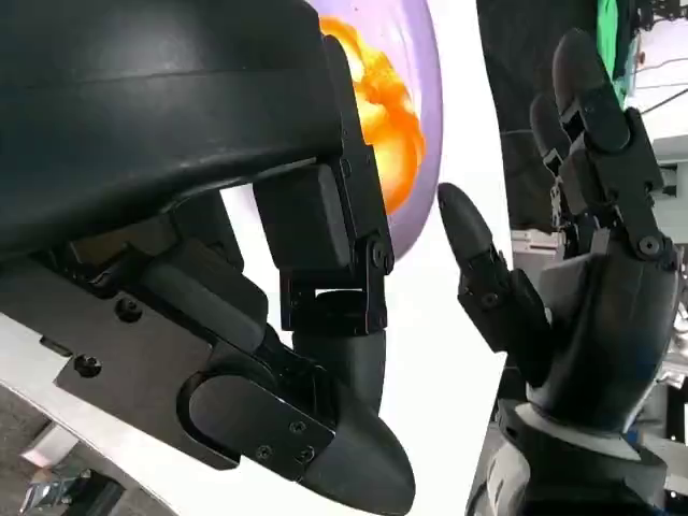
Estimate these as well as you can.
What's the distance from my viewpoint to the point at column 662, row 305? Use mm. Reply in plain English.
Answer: Seen from the camera, the point at column 662, row 305 lies at a depth of 142 mm.
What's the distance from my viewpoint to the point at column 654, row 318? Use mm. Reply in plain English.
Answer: Seen from the camera, the point at column 654, row 318 lies at a depth of 143 mm.
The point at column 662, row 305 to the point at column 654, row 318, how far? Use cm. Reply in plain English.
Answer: A string stretched from the point at column 662, row 305 to the point at column 654, row 318 would measure 0.5 cm.
